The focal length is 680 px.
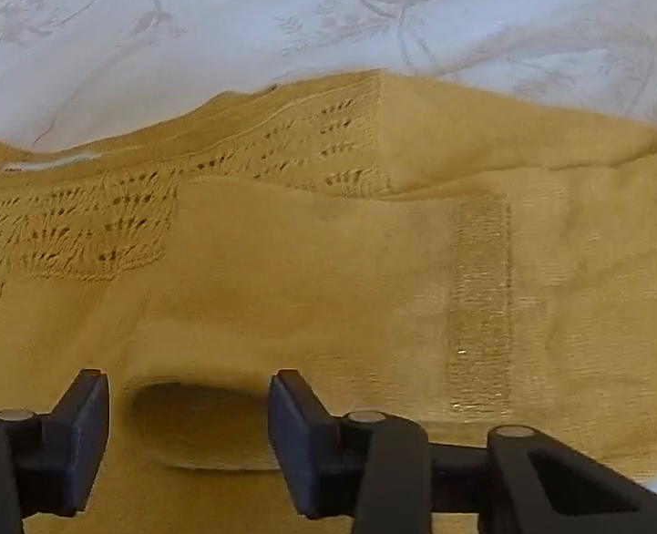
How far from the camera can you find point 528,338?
196 millimetres

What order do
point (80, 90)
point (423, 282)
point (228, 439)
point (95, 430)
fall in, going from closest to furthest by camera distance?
point (95, 430) → point (228, 439) → point (423, 282) → point (80, 90)

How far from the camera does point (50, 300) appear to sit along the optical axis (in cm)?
23.8

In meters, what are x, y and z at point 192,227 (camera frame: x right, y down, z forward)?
(-0.048, -0.014, 0.236)

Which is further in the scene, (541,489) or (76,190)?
(76,190)

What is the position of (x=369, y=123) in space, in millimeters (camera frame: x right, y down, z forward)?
(18, -58, 272)

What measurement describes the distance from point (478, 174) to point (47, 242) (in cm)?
17.0

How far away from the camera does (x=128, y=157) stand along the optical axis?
286 millimetres

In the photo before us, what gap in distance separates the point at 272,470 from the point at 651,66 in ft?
0.818

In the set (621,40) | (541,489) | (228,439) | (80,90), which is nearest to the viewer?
(541,489)

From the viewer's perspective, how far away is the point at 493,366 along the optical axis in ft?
0.624

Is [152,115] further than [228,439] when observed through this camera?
Yes

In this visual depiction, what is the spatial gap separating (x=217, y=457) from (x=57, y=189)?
6.17 inches

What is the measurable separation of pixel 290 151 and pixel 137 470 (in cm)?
14.2

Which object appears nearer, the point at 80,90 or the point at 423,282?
the point at 423,282

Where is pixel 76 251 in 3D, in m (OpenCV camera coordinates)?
(-0.097, -0.005, 0.251)

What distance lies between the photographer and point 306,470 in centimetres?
10.0

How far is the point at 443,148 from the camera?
0.260 meters

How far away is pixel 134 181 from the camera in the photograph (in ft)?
0.897

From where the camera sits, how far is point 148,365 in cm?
17.2

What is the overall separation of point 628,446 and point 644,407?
0.045ft

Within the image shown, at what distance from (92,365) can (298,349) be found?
0.228 feet

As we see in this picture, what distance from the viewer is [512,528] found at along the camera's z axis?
75 millimetres
